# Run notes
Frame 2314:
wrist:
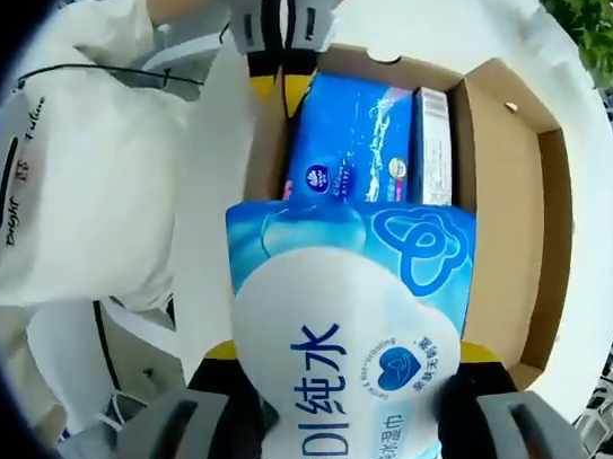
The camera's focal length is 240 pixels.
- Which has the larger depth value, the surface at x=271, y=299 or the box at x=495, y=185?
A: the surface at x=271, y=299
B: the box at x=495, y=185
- B
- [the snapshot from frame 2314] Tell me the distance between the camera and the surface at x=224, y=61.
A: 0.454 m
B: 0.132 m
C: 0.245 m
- C
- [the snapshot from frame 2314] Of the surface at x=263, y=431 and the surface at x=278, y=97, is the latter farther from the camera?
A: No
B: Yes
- B
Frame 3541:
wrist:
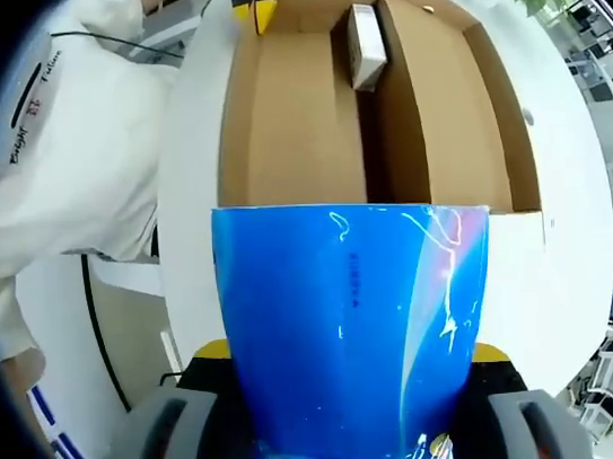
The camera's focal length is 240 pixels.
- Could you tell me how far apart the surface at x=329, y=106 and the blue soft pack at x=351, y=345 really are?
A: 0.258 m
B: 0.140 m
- A
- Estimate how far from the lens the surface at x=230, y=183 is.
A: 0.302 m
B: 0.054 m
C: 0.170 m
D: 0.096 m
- C
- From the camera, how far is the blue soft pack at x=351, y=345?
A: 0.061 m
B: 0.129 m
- A
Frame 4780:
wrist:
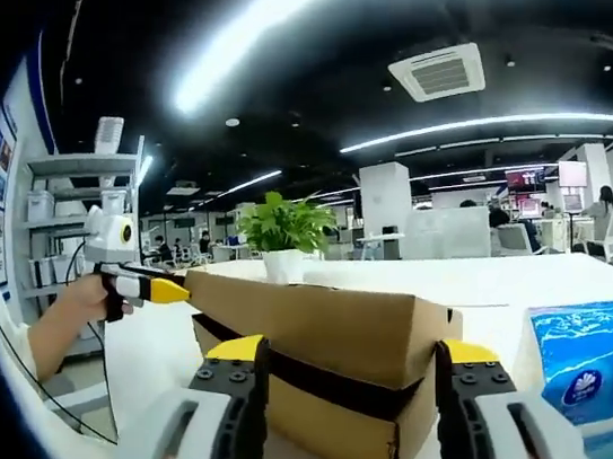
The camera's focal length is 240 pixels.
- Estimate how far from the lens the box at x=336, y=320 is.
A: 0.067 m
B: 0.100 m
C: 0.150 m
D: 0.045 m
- B
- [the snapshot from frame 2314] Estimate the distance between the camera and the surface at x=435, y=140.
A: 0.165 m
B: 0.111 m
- A
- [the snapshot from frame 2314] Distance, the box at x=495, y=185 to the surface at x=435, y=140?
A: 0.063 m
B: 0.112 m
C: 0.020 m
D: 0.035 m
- A
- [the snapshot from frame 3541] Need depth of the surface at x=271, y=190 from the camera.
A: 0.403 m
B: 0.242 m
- B
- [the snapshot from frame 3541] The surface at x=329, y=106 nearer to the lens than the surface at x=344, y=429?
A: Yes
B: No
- B
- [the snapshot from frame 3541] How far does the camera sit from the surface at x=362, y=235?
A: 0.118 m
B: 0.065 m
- B
